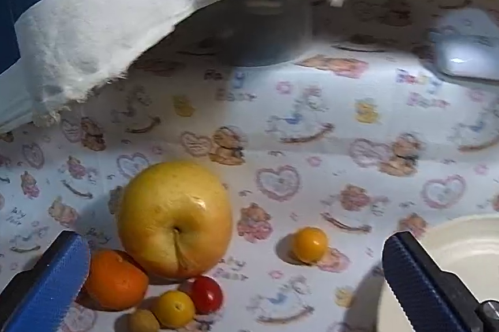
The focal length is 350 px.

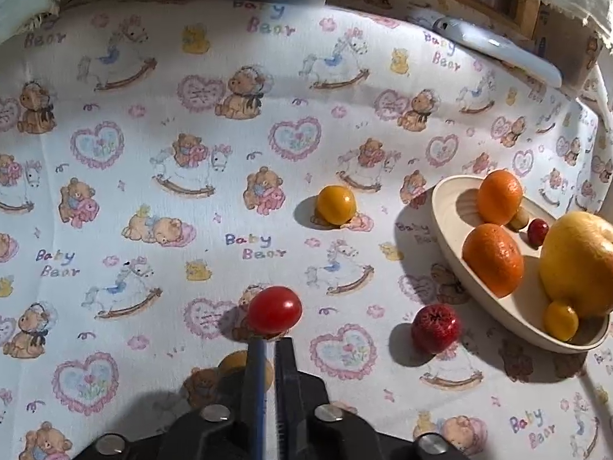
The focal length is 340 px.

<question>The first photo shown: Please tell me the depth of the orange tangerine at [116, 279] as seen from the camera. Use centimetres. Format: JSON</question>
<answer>{"result_cm": 22.6}</answer>
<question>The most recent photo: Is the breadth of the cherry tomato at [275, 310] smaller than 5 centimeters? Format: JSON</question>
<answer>{"result": true}</answer>
